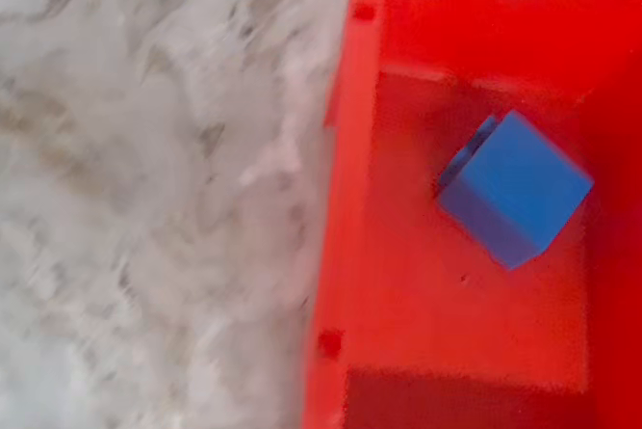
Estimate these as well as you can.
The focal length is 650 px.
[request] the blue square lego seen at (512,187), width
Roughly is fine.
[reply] 4 centimeters
